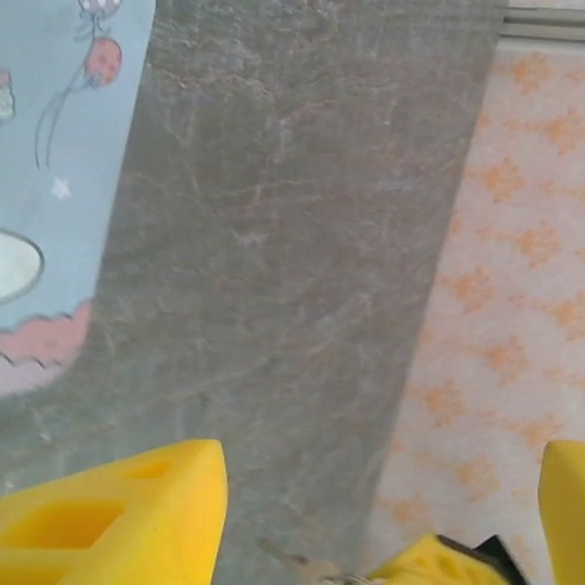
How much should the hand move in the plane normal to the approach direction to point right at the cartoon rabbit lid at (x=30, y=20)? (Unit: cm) 8.6 cm to the left; 6.1 cm up.
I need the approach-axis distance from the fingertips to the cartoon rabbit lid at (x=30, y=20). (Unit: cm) Approximately 8.0 cm.
